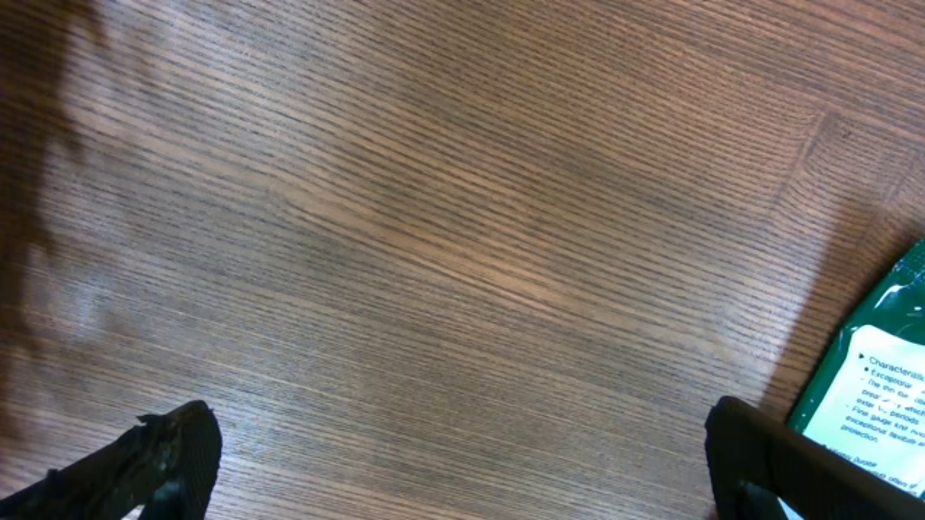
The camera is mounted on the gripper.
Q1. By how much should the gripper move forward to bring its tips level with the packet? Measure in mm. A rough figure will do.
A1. Roughly 65 millimetres ahead of the tips.

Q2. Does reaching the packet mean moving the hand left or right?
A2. From what I can see, right.

